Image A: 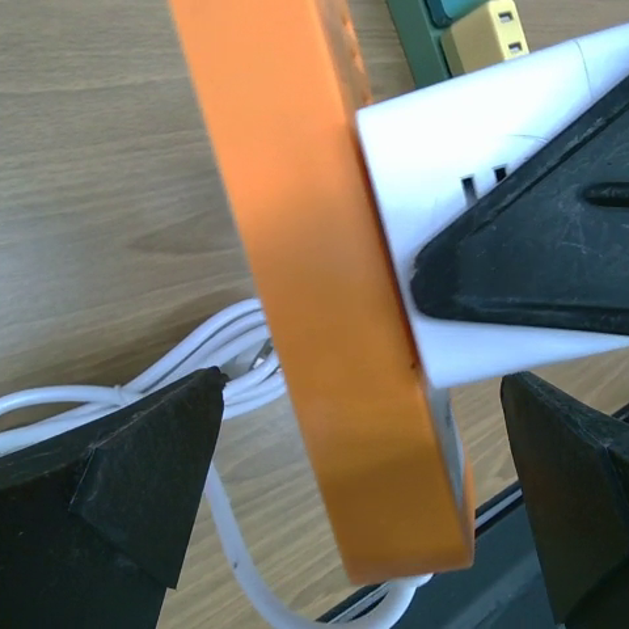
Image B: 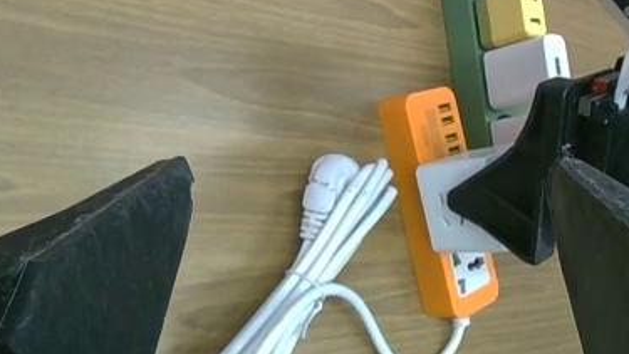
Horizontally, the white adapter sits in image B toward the right.
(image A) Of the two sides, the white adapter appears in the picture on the right.
